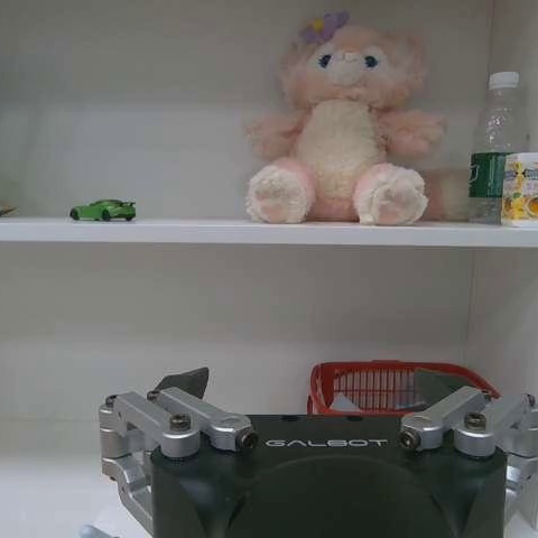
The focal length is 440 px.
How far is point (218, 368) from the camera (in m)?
0.720
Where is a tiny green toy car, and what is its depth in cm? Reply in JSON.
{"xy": [102, 210], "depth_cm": 50.0}
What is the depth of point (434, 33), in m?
0.632
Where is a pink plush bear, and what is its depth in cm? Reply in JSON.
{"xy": [349, 79], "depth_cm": 53.4}
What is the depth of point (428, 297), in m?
0.700
